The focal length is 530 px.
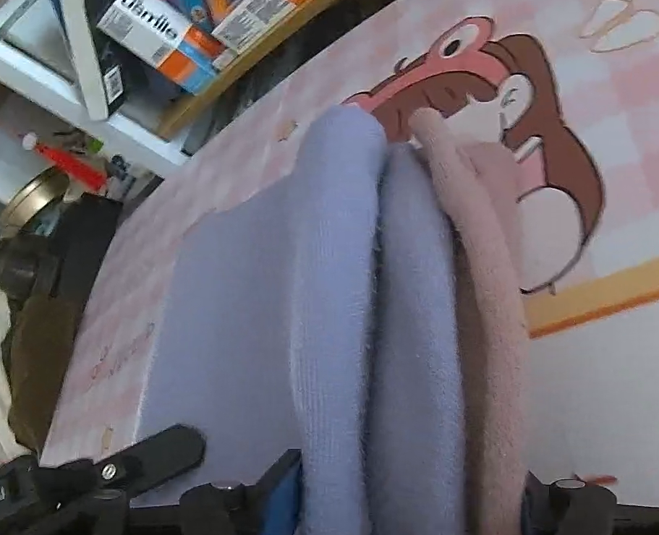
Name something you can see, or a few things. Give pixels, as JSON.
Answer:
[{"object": "garment", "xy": [338, 283]}]

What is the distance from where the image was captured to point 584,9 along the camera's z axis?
0.229 m

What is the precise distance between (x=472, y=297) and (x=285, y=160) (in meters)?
0.285

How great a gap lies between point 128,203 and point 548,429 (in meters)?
0.771

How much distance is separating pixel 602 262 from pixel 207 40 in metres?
0.521

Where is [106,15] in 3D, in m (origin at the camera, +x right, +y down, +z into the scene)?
(-0.236, -0.266, 0.490)

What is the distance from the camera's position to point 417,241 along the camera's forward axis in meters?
0.143

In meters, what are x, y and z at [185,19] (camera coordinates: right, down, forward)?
(-0.164, -0.277, 0.544)

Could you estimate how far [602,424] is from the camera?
0.135 metres

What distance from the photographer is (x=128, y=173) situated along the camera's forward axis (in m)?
0.752

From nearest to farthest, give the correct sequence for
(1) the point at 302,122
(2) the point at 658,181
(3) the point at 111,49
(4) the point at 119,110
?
1. (2) the point at 658,181
2. (1) the point at 302,122
3. (3) the point at 111,49
4. (4) the point at 119,110

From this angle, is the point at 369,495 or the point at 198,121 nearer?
the point at 369,495

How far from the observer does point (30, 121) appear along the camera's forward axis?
934 millimetres

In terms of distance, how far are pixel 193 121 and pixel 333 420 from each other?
599 millimetres

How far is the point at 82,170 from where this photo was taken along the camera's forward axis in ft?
2.295

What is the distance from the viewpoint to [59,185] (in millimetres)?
817

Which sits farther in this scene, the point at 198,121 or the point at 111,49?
the point at 198,121

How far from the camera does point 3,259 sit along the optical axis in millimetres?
684
